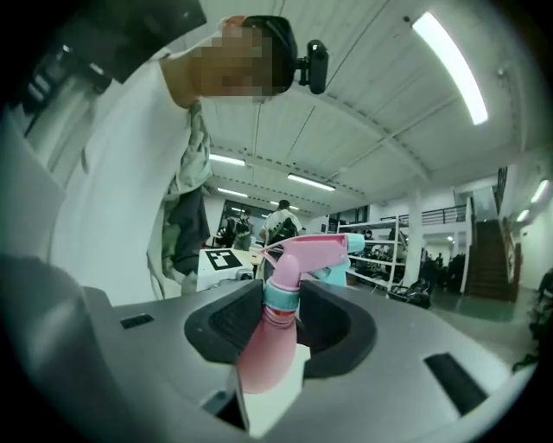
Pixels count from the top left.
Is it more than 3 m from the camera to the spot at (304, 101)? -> nope
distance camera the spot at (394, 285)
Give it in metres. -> approximately 1.82 m
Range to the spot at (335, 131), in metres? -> approximately 1.70 m
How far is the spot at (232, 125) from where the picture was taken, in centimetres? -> approximately 200 cm
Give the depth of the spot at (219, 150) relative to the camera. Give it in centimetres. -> approximately 279 cm
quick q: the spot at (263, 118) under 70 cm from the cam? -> nope
